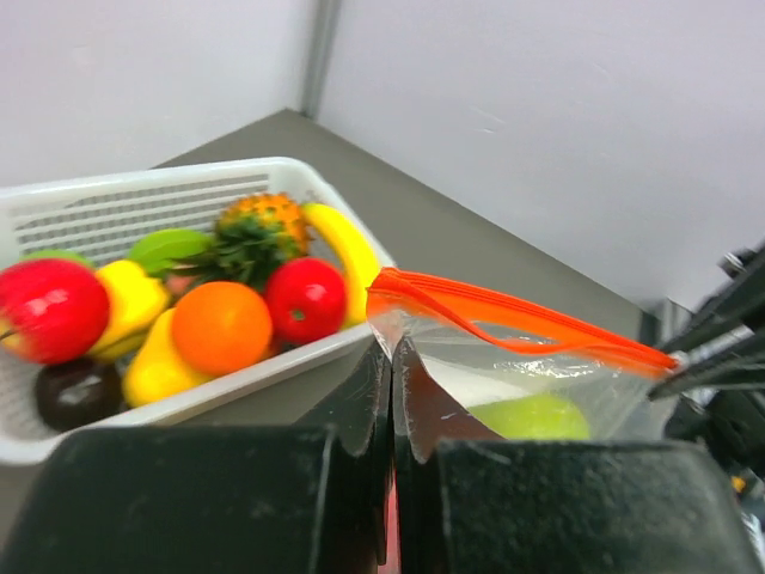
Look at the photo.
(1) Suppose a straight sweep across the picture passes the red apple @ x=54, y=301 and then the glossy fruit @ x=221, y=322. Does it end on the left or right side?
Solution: right
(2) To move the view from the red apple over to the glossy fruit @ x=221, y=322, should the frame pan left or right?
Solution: right
